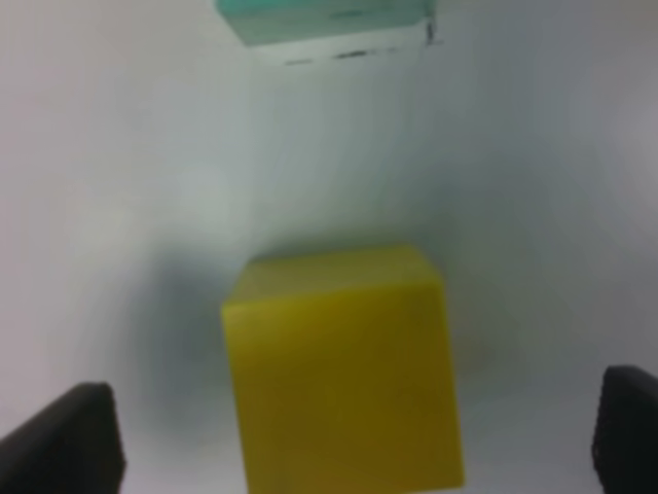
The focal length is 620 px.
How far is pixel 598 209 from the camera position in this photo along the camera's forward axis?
0.503 feet

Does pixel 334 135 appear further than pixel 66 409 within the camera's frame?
Yes

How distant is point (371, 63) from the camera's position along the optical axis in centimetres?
14.7

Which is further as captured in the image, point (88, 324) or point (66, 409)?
point (88, 324)

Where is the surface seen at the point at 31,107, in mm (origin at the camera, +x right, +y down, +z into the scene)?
(-69, -34, 147)

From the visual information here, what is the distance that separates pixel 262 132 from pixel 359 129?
23mm

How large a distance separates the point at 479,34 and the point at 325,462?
0.10m

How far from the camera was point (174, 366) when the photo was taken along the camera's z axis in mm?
156

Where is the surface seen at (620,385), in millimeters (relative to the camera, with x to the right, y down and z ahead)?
(51, 23, 109)

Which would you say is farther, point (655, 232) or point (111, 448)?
point (655, 232)

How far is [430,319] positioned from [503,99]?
0.07 m

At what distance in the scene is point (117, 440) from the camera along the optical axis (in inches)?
4.67

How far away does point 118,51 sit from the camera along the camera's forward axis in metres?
0.14

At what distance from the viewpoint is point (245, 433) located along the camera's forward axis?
0.377 ft

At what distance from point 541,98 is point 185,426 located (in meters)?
0.12

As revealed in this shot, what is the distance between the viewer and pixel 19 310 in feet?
0.50

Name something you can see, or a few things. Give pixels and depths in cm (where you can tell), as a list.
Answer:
- teal cube (318, 15)
- yellow cube (343, 372): 11.4 cm

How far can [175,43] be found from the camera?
0.14m
